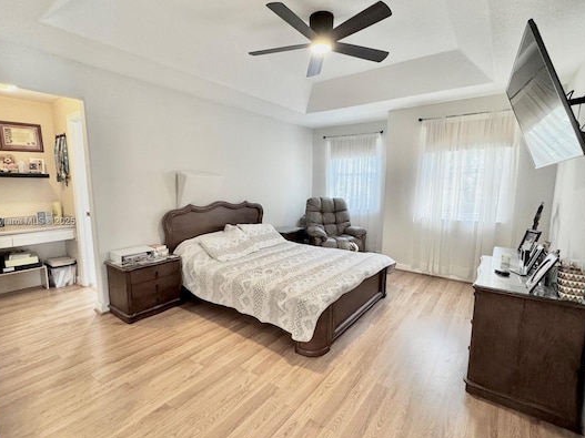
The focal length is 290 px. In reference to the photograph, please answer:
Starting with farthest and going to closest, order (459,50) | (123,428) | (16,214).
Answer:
(16,214)
(459,50)
(123,428)

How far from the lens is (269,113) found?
4.54 meters

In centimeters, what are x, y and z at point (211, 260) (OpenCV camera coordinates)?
(-89, 45, 319)

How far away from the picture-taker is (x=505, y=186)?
3738 millimetres

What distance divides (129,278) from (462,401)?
2885 millimetres

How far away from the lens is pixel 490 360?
190 centimetres

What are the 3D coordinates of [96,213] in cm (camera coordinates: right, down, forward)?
(-197, -5, 290)

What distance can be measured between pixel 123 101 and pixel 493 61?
3.62m

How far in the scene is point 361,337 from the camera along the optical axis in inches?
104

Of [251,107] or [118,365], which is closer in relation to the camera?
[118,365]

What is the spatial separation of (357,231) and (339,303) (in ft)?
8.15

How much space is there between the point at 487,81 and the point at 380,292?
8.52 feet

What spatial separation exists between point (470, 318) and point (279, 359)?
81.3 inches

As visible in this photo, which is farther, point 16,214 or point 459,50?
point 16,214

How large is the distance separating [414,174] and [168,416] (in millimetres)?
4149

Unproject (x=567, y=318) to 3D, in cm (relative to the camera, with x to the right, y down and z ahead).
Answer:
(155, 56, 166)

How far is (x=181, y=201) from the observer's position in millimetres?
3579

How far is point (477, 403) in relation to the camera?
1.89 meters

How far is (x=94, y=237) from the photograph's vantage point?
9.59ft

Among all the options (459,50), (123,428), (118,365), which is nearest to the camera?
(123,428)

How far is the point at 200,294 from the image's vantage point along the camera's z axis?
3.04 metres

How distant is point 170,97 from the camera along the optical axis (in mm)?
3418

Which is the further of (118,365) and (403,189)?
(403,189)
